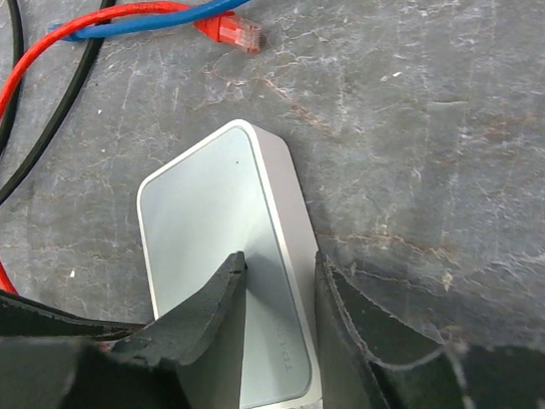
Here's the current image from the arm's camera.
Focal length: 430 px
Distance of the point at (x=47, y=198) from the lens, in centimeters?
28.1
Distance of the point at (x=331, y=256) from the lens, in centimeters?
15.9
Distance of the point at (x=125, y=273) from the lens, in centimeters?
22.5
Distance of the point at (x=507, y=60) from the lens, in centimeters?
13.4
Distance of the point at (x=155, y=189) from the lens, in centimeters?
18.6
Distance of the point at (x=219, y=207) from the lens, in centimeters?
16.4
